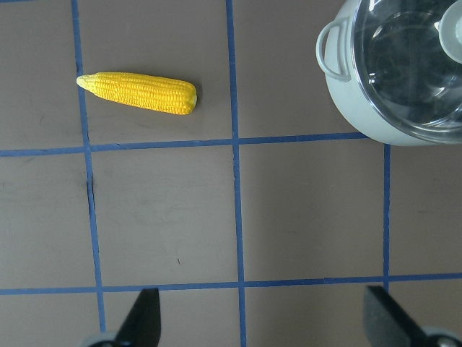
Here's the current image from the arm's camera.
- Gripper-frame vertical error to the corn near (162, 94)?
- up: 13.9 centimetres
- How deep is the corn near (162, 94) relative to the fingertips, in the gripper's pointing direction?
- approx. 33.8 centimetres
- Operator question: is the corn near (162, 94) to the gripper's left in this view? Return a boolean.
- true
